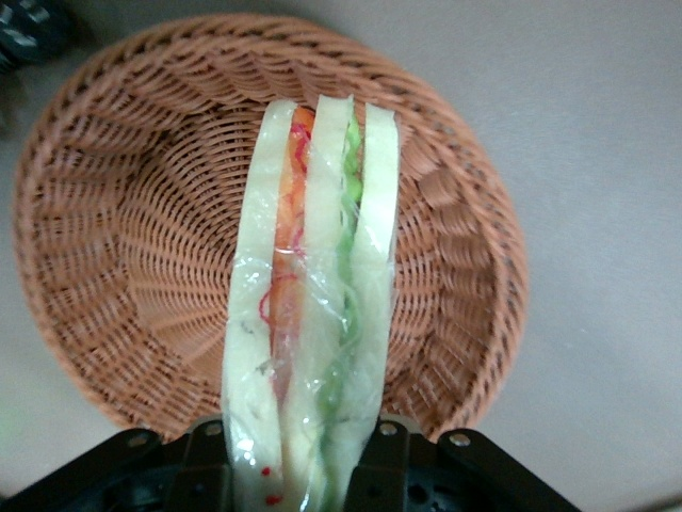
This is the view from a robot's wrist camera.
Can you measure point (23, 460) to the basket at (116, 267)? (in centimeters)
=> 26.2 cm
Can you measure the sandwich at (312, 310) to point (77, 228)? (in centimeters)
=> 21.8 cm
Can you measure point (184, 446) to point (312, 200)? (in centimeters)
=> 7.5 cm
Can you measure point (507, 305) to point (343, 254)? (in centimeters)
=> 13.3 cm
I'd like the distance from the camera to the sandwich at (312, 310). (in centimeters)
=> 11.0 cm
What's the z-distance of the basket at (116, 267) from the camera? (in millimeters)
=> 287 mm
